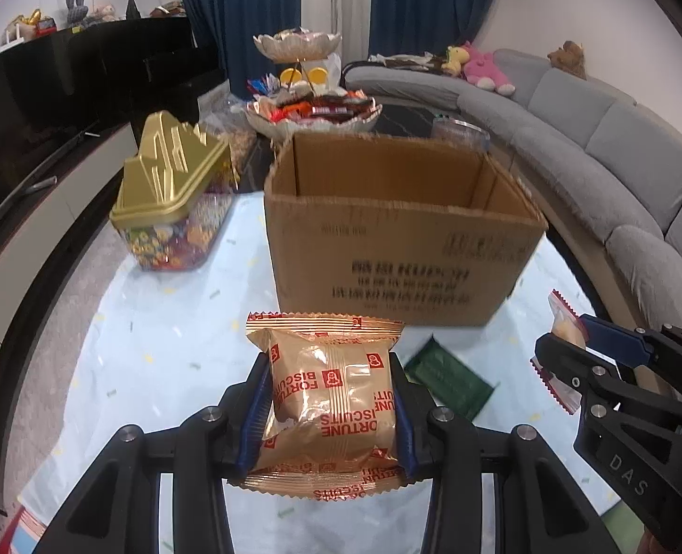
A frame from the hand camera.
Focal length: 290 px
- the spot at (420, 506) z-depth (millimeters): 178
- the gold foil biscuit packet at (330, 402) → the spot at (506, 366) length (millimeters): 270
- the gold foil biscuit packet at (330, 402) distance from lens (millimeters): 79
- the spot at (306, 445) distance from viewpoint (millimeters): 73
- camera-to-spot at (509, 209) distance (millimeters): 256
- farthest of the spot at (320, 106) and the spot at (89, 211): spot at (89, 211)
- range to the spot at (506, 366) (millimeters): 268
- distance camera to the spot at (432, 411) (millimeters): 75
